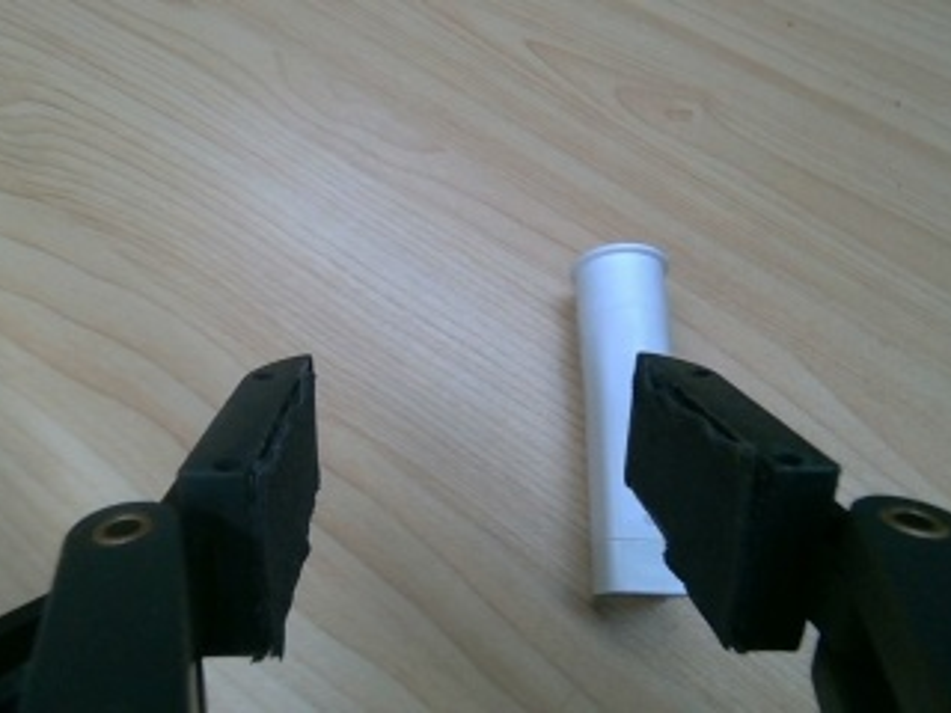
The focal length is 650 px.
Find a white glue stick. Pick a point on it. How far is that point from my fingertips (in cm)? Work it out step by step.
Where the fingertips would meet: at (469, 394), depth: about 11.2 cm
White glue stick: at (616, 274), depth: about 17.0 cm
Forward = object depth - fingertip depth = 17.0 - 11.2 = 5.8 cm
Right of the fingertips: about 4.4 cm
Down from the fingertips: about -2.8 cm
Distance = sqrt(forward^2 + right^2 + down^2) = sqrt(5.8^2 + 4.4^2 + (-2.8)^2) = 7.8 cm
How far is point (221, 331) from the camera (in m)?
0.192
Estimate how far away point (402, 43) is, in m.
0.240
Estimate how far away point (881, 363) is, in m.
0.185
